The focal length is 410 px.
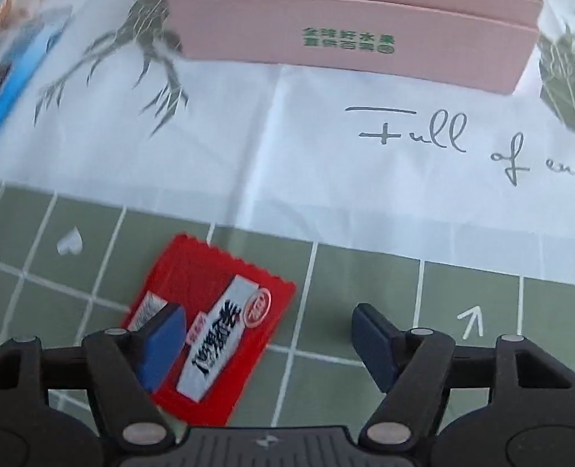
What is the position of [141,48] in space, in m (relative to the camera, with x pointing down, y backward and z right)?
(-0.122, -0.242, -0.096)

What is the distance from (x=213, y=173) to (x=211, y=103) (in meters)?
0.05

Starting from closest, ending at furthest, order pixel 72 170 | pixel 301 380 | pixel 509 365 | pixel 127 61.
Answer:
pixel 509 365 → pixel 301 380 → pixel 72 170 → pixel 127 61

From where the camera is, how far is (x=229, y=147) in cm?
20.4

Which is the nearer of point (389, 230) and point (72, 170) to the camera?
point (389, 230)

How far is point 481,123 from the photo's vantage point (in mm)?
199

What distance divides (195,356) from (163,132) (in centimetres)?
12.1

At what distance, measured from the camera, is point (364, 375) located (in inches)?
6.16

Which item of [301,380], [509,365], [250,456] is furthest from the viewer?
[301,380]

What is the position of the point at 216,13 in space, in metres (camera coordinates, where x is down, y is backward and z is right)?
(-0.116, -0.194, -0.036)

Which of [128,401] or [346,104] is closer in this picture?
[128,401]

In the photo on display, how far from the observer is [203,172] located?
19.9 centimetres

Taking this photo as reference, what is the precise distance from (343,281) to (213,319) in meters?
0.06

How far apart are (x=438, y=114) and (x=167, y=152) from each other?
0.14m

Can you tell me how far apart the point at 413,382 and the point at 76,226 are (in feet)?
0.59

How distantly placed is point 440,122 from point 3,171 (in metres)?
0.26

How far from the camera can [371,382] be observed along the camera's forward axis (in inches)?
6.10

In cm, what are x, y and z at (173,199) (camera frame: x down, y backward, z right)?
(-1.7, -19.5, -5.5)

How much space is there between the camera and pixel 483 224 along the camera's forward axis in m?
0.18

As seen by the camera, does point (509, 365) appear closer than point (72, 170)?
Yes

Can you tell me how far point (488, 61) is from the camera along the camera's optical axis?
0.19 m

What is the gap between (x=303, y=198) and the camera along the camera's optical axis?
19.0 cm

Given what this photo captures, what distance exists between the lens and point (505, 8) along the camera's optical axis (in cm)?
15.7
